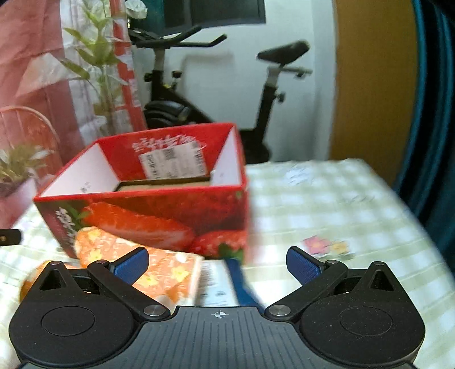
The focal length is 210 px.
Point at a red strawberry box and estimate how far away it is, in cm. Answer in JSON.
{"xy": [201, 219], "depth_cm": 22.9}
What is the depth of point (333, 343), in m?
0.038
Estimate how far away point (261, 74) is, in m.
1.059
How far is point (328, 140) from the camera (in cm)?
81.4
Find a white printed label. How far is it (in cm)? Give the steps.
Location: (181, 160)
Opposite edges: (169, 147), (176, 178)
Span in the image = √((176 − 169)² + (178 − 147)²) = 32 px
Physical span ≈ 6.8 cm
Depth = focal length × physical span / span in the image = 210 × 6.8 / 32 = 44.6 cm
